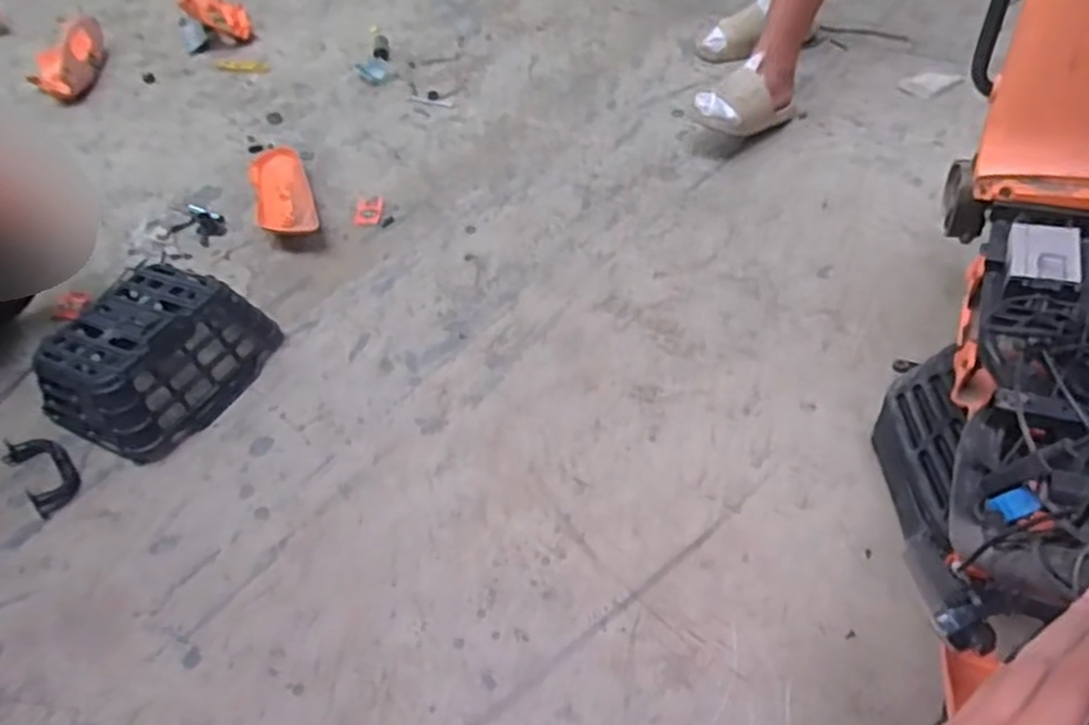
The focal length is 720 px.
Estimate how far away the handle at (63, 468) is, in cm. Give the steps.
Opposite edges: (6, 441), (52, 516)
Actual size: about 12.7 cm
Size in pixels = sqrt((52 - 6)^2 + (516 - 441)^2) = 88 px
Depth = focal length * actual size / size in pixels = 720 * 12.7 / 88 = 103.9 cm
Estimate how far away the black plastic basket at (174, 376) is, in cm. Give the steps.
Opposite edges: (74, 434), (225, 284)
Actual size: about 32.9 cm
Size in pixels = sqrt((225 - 74)^2 + (434 - 284)^2) = 213 px
Depth = focal length * actual size / size in pixels = 720 * 32.9 / 213 = 111.2 cm
